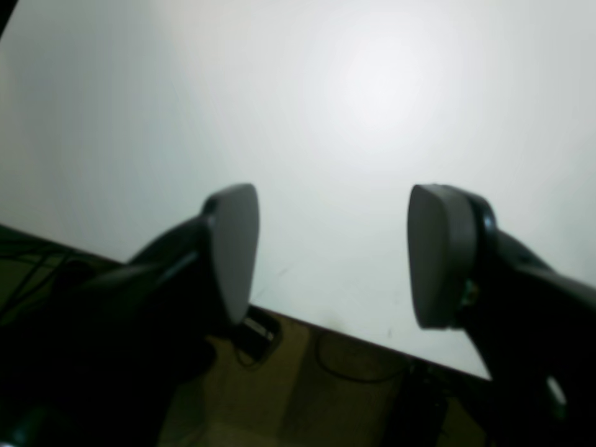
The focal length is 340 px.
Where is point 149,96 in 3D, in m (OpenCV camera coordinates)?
(-0.102, -0.088, 0.249)

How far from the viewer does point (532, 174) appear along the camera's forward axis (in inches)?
8.13

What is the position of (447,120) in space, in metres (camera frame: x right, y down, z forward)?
(0.101, -0.069, 0.218)

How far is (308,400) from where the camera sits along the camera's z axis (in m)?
0.960

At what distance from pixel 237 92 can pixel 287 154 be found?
5.7 centimetres

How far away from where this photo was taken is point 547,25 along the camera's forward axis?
0.216 metres

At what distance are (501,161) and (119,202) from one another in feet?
0.848

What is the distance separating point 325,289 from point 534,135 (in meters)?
0.174

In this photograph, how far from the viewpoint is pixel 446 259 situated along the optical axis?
0.248 feet

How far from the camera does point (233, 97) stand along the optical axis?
0.241 meters

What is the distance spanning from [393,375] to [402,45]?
92.3 centimetres

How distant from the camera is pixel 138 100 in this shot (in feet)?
0.820

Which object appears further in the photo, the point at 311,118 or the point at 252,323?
the point at 252,323

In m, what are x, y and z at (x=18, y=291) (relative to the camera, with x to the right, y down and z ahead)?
(-0.883, 0.218, 1.171)

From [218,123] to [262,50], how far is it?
0.061m

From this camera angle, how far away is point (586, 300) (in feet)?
0.172

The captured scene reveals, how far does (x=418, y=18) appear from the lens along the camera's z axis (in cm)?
22.9

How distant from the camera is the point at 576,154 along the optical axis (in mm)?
204

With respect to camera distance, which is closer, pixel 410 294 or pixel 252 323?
pixel 410 294

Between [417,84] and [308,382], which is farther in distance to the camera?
[308,382]

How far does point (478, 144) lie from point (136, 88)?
0.239 meters
